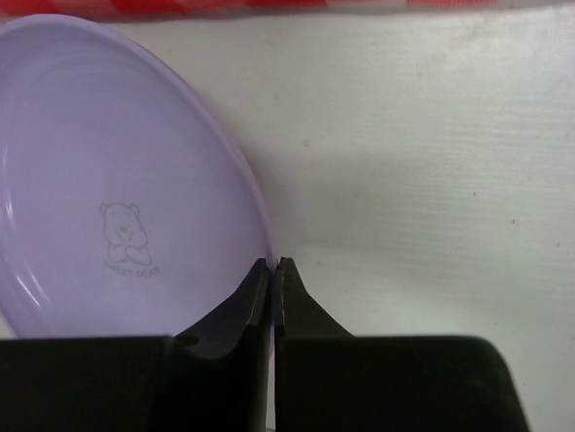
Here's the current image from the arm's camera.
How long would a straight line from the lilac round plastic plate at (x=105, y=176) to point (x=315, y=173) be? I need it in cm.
10.2 centimetres
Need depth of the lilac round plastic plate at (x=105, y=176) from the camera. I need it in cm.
Somewhere near 18.4 centimetres.
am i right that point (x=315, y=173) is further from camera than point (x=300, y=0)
yes
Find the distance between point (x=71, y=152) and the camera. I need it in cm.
Estimated at 18.6 centimetres.
